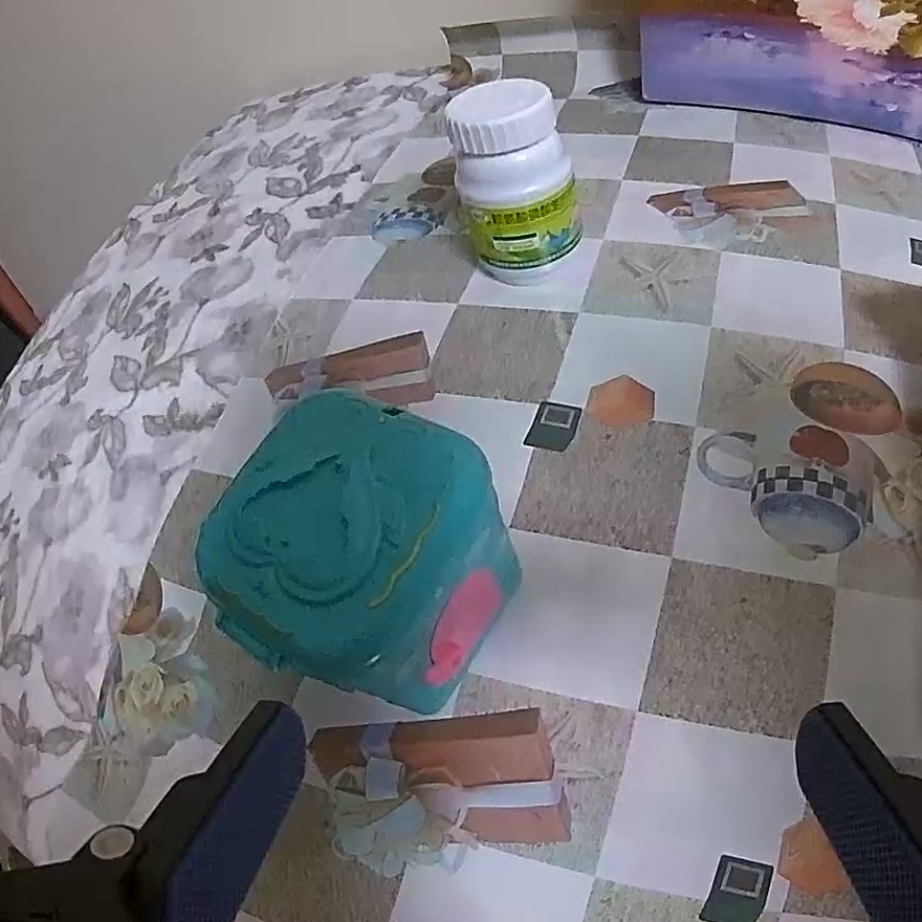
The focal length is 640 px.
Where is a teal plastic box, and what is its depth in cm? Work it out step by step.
Position in the image: (359, 561)
Edges: (292, 668), (439, 425)
Span in the image = √((439 − 292)² + (668 − 425)²) = 284 px
Real span ≈ 8.0 cm
Distance from the camera = focal length × real span ÷ span in the image = 640 × 8.0 ÷ 284 = 18.0 cm
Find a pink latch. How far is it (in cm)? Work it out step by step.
Position in the image: (476, 598)
Edges: (426, 682), (491, 574)
Span in the image = √((491 − 426)² + (682 − 574)²) = 126 px
Real span ≈ 4.2 cm
Distance from the camera = focal length × real span ÷ span in the image = 640 × 4.2 ÷ 126 = 21.3 cm
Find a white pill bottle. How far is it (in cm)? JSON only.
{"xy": [517, 187], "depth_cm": 26.8}
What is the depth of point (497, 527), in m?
0.20
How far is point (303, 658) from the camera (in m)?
0.16
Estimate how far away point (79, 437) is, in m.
0.34
